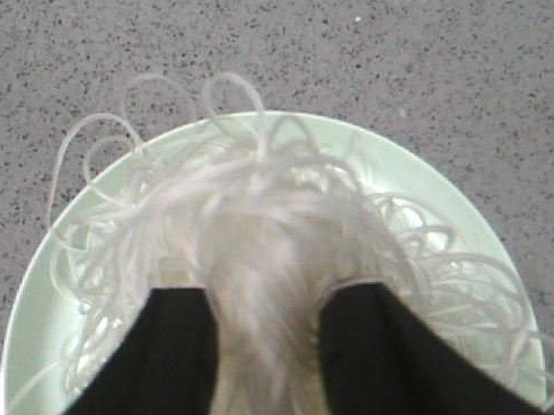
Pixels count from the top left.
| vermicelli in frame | Yes |
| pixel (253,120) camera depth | 9 inches |
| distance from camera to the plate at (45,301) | 8 inches |
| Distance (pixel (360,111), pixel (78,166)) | 5 inches |
